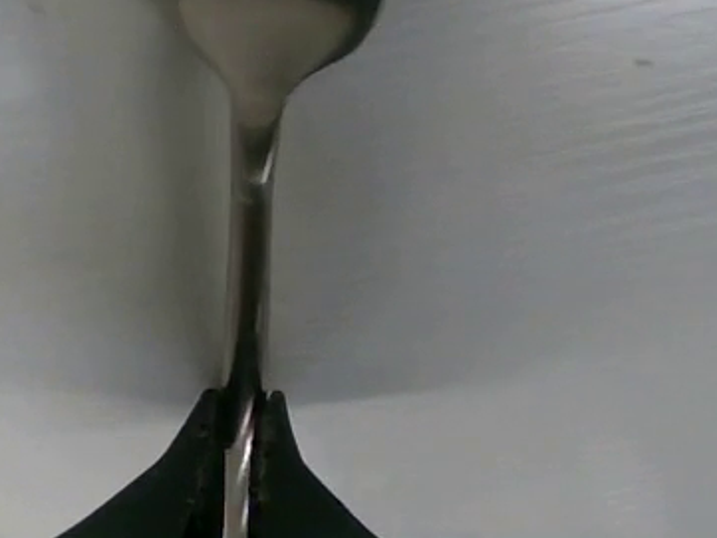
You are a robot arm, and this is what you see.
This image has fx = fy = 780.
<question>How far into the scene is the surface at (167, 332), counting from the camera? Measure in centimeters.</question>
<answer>Around 13.3cm.</answer>
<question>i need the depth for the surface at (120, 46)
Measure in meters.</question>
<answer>It's 0.094m away.</answer>
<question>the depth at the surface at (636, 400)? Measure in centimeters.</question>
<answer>Depth: 17.5cm.</answer>
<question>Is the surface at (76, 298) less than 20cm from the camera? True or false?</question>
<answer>True.</answer>
